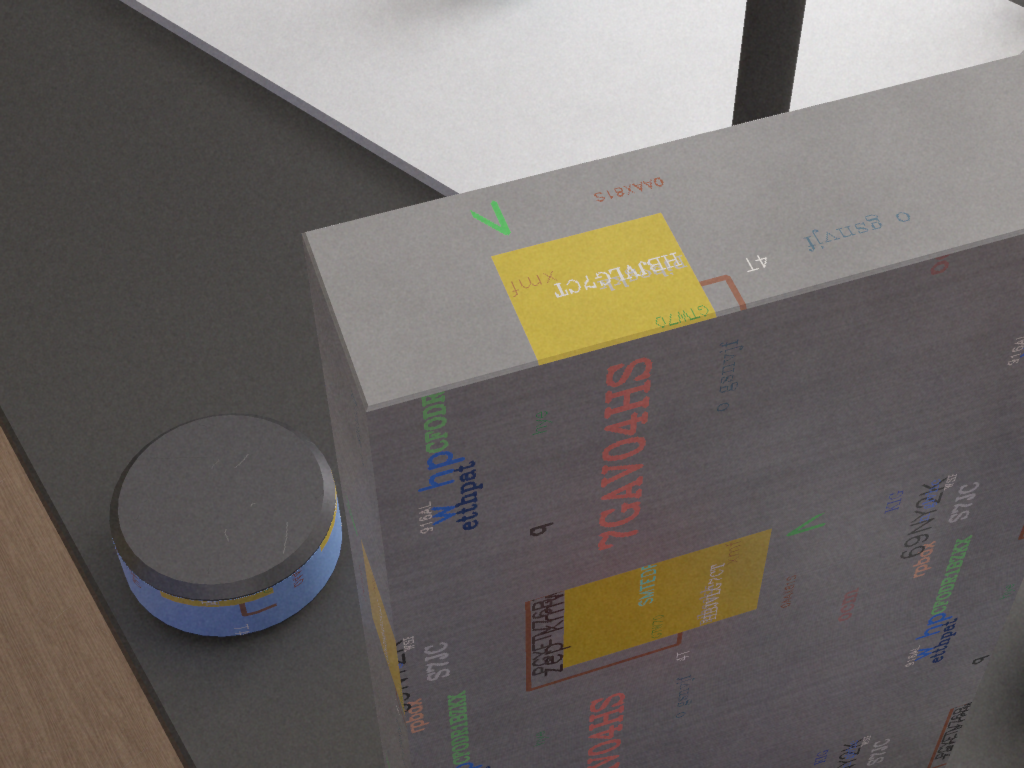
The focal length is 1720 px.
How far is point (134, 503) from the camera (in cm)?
64.3
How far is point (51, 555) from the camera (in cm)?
174.1
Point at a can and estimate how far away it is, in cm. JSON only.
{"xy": [227, 524], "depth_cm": 63.7}
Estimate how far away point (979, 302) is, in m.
0.385
